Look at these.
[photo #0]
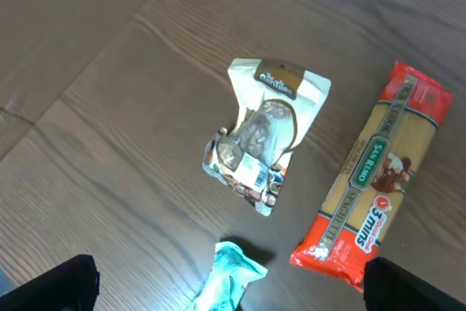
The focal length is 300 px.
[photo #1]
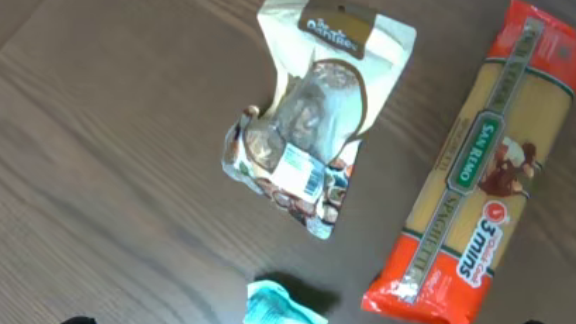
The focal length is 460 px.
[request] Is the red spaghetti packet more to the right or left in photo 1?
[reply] right
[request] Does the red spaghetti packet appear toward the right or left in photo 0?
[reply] right
